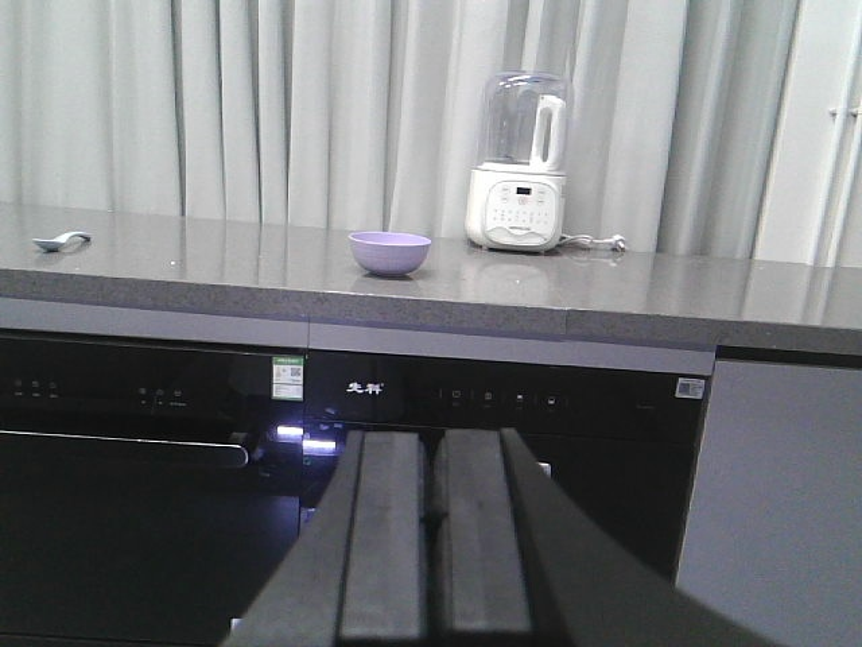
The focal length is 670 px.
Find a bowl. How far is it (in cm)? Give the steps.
Location: (384, 252)
Edges: (353, 254), (426, 254)
Apparent size = 426 - 353 = 73 px
True size ≈ 11.2 cm
Distance = focal length · true size / apparent size = 670 · 11.2 / 73 = 102.8 cm
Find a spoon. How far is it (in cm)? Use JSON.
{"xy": [49, 243], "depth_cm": 103.8}
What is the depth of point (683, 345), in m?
0.96
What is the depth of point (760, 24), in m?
1.46
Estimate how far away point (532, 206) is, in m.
1.34
